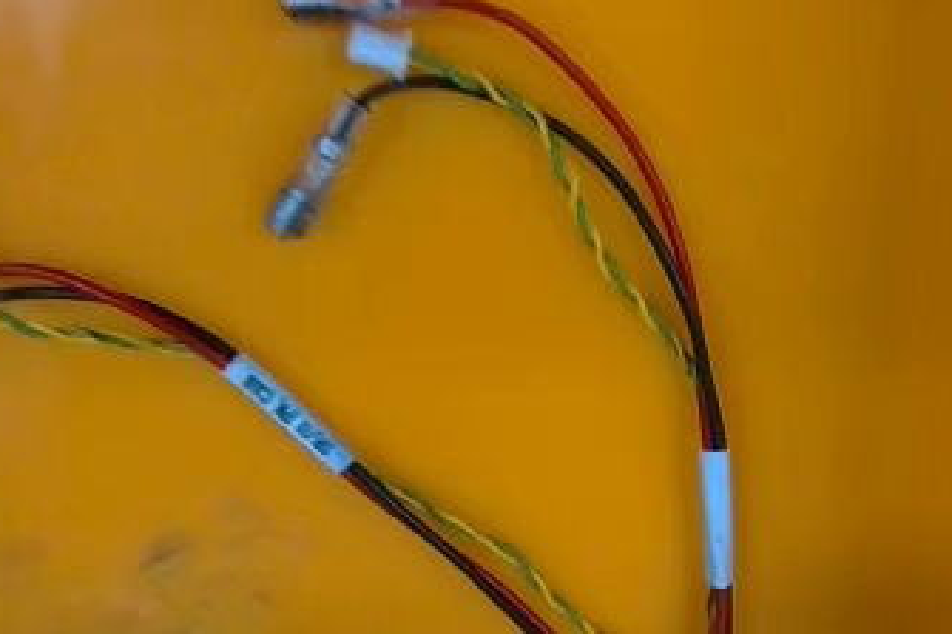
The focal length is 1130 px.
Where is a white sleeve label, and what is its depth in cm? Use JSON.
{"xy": [254, 382], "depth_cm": 17.0}
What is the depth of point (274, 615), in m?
0.183
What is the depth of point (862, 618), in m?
0.191
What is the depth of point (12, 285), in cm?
16.5
